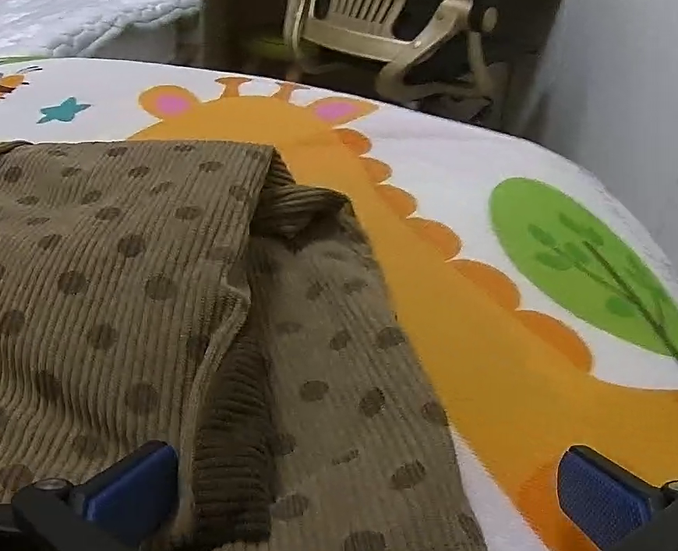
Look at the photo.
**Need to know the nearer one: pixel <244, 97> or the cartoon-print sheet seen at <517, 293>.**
cartoon-print sheet seen at <517, 293>

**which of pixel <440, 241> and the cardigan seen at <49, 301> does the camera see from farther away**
pixel <440, 241>

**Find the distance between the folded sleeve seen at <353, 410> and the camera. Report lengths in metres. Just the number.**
0.164

